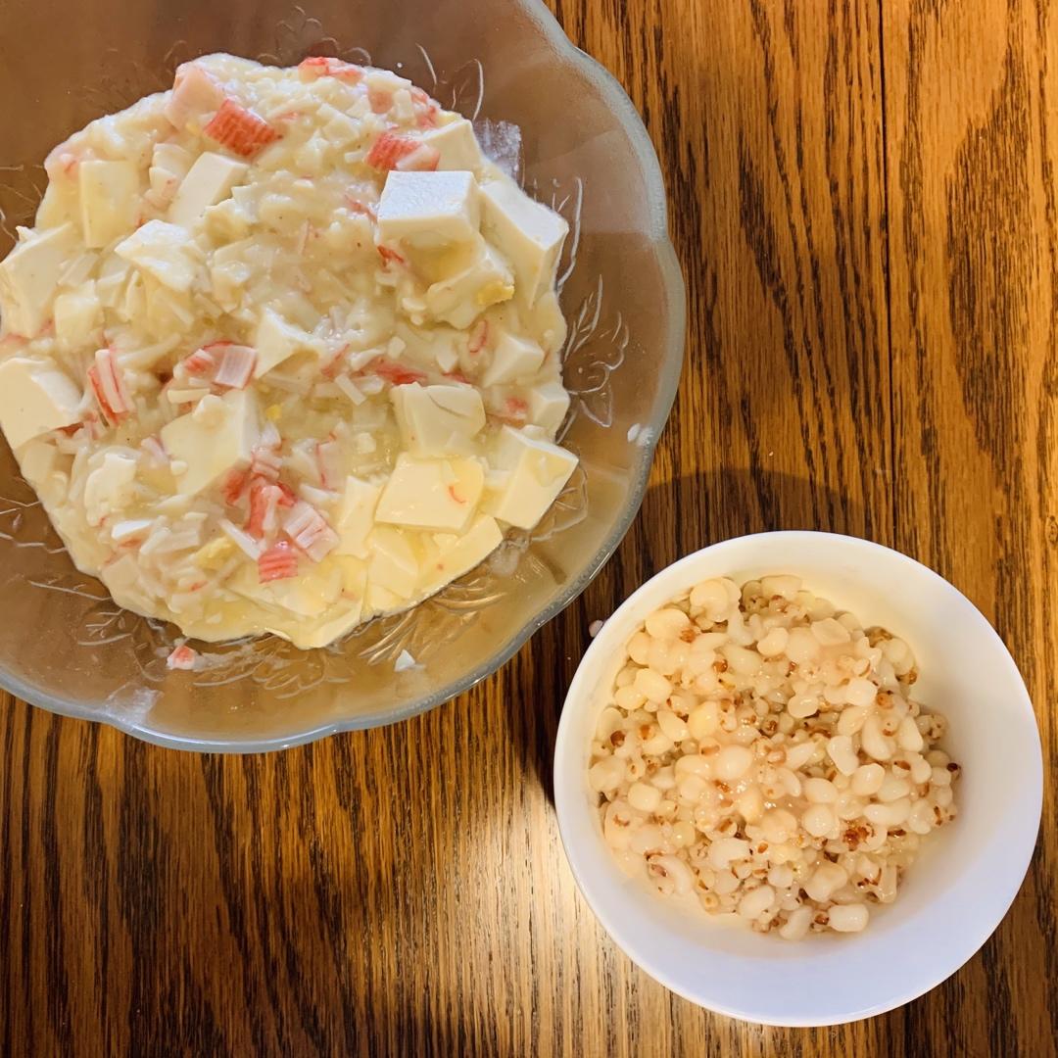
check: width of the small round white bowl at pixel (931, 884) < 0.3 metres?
yes
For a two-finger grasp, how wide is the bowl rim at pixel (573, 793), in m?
0.115 metres
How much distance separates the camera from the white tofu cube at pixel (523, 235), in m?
0.327 metres
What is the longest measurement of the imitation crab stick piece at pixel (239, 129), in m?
0.016 metres
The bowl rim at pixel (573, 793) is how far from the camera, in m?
0.338 metres
